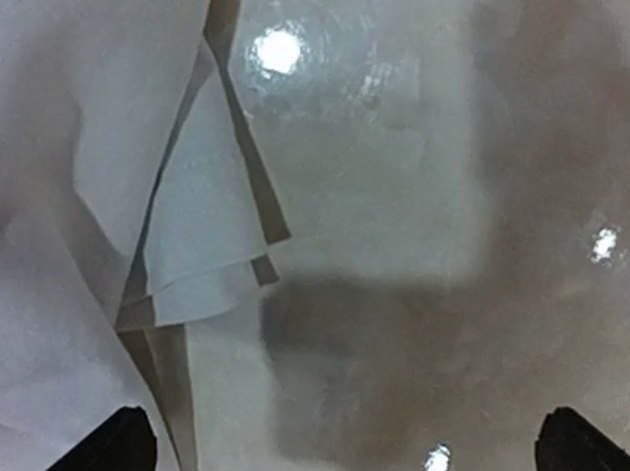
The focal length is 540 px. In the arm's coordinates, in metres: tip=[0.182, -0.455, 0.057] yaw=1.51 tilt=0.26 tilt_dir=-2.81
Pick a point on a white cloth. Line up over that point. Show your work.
White cloth: at (38, 137)
Where the gripper would land: (364, 321)
Offset right in the image ≈ -0.067 m
Offset up in the image ≈ 0.056 m
Image right, in the arm's axes = (cos(yaw), sin(yaw)) = (cos(1.51), sin(1.51)) = (0.061, 0.998)
Image up, in the arm's axes = (-sin(yaw), cos(yaw)) = (-0.998, 0.061)
Move = offset right · image right + offset up · image up = -0.067 · (0.061, 0.998) + 0.056 · (-0.998, 0.061) = (-0.060, -0.063) m
Target = tip + move = (0.182, -0.455) + (-0.060, -0.063) = (0.122, -0.518) m
Length of the move = √((-0.060)² + (-0.063)²) = 0.087 m
Lined up already (within 0.02 m)? 0.087 ≥ 0.02, so no
